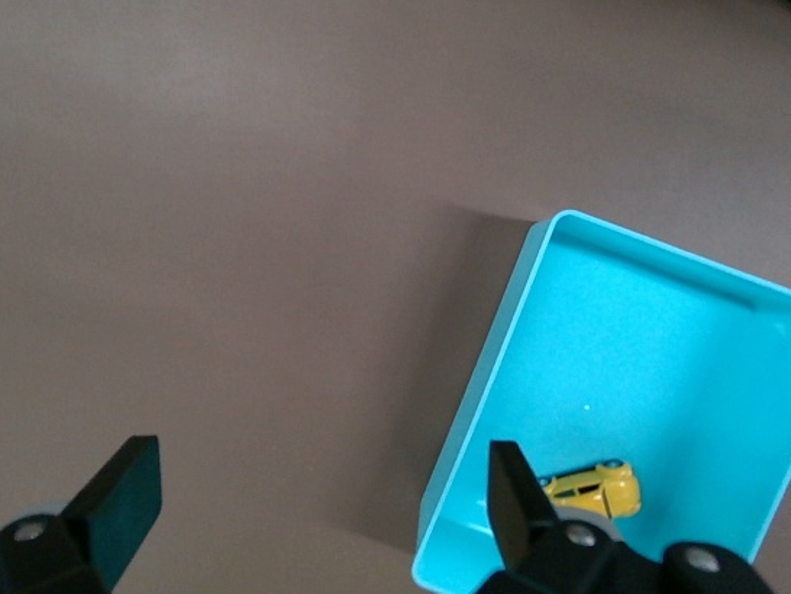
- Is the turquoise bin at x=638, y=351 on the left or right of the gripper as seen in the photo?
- Right.
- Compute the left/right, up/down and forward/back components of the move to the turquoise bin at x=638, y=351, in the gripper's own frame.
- Right: 26.6 cm, down: 7.6 cm, forward: 34.4 cm.
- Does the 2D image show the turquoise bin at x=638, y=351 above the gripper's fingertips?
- Yes.
